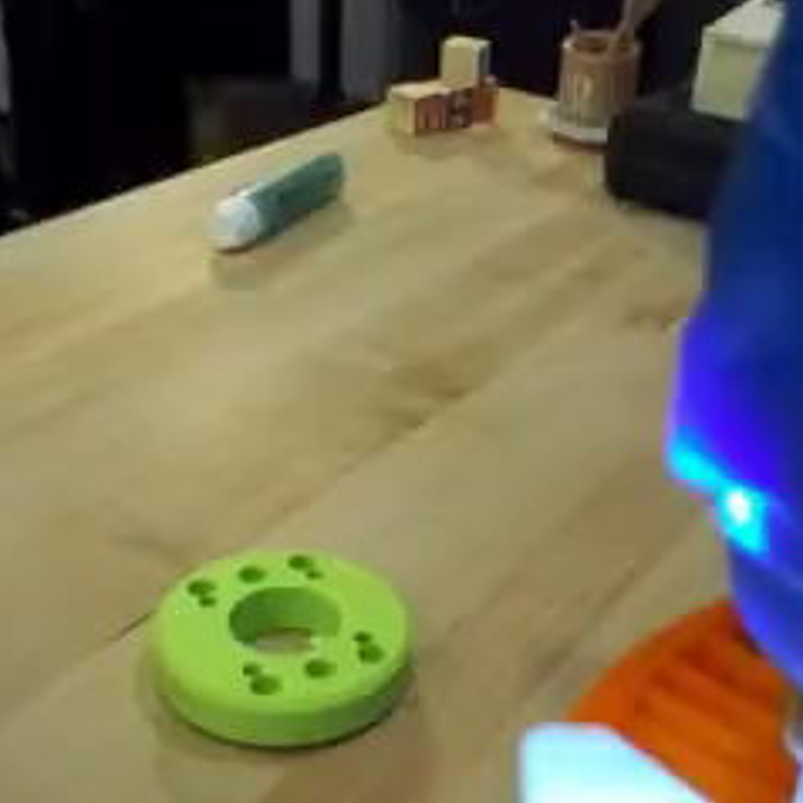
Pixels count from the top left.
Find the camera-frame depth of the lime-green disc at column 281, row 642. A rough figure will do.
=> Looks like 44 cm.
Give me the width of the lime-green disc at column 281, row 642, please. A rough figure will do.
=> Best guess: 8 cm.
